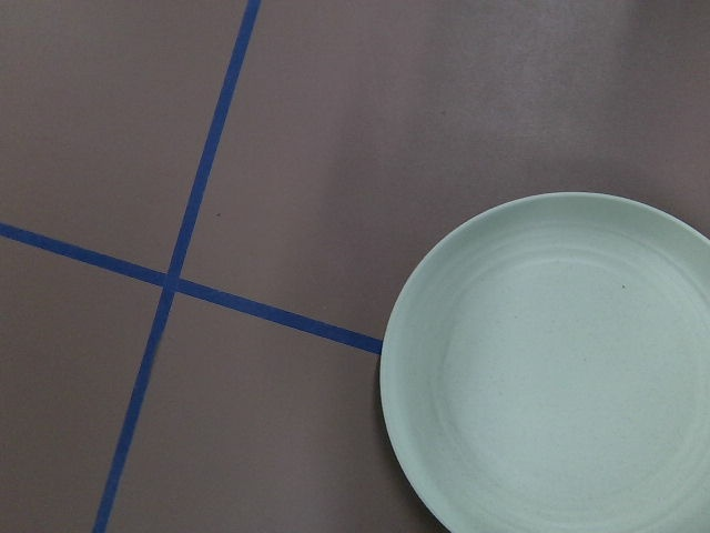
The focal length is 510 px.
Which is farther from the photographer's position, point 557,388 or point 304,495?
point 304,495

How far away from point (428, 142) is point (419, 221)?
55mm

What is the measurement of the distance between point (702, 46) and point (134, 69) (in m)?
0.400

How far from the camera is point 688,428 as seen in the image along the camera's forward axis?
0.314m

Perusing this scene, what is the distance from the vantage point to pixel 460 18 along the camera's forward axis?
356 millimetres

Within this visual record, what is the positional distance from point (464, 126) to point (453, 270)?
0.102 meters

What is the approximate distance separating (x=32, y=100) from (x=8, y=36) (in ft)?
0.198

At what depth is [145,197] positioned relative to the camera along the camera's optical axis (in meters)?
0.384

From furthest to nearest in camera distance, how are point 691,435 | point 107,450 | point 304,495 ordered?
point 107,450, point 304,495, point 691,435

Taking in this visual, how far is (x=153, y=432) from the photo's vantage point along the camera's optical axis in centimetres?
37.3

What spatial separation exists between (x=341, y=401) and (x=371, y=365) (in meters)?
0.032

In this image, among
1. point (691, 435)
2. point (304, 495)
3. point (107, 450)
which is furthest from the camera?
point (107, 450)

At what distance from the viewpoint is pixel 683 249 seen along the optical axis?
310 millimetres

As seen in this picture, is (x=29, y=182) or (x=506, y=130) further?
(x=29, y=182)

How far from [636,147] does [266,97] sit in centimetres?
25.6

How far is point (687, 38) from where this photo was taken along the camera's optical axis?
33.3 cm

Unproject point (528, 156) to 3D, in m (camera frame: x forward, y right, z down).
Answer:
(0.344, 0.116, -0.073)

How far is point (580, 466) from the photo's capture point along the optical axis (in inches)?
12.68

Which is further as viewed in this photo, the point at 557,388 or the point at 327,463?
the point at 327,463

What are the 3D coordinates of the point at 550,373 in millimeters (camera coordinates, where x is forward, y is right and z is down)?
(329, 126, 70)

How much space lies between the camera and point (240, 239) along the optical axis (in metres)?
0.371

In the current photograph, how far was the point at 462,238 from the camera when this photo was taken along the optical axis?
1.062 feet

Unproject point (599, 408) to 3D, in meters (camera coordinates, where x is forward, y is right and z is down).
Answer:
(0.323, 0.154, 0.091)
